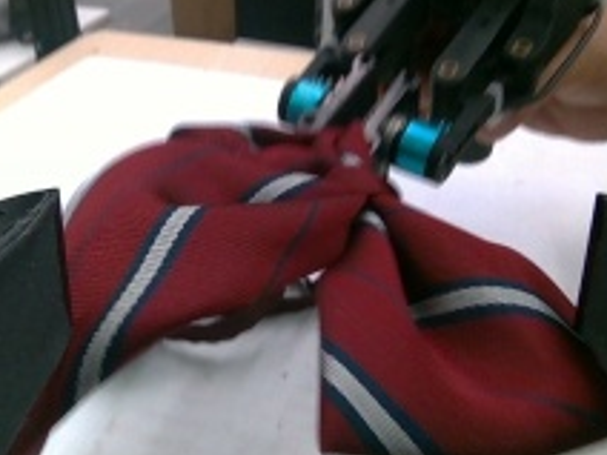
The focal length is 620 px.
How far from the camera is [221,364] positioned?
296 mm

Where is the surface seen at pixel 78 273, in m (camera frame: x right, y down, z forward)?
(-0.041, 0.008, 0.110)

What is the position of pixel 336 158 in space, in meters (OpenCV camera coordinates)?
(0.008, -0.017, 0.156)

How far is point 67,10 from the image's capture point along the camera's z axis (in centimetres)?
133.1

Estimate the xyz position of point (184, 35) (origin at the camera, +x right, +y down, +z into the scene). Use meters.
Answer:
(-0.443, -0.713, 2.248)

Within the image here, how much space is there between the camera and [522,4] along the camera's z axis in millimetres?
194

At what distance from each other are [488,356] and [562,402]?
0.040ft

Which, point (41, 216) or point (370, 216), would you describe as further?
point (370, 216)

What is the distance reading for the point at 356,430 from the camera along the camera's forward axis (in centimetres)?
9.5

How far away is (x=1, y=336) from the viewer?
73mm

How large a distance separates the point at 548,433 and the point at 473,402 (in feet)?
0.035

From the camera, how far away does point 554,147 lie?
472 mm

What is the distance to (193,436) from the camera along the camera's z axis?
0.266 meters

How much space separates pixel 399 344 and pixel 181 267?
46 mm

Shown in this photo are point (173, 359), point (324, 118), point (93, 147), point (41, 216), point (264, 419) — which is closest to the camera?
point (41, 216)

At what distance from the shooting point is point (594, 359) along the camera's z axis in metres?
0.098

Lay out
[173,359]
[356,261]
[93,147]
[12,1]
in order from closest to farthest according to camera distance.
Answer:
[356,261] → [173,359] → [93,147] → [12,1]

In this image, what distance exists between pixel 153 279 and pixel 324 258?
1.25 inches

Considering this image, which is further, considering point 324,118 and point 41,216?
point 324,118

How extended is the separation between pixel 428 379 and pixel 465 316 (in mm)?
15

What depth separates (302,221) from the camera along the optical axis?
118 mm

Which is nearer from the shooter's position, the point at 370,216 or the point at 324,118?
the point at 370,216

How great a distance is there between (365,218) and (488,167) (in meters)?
0.345
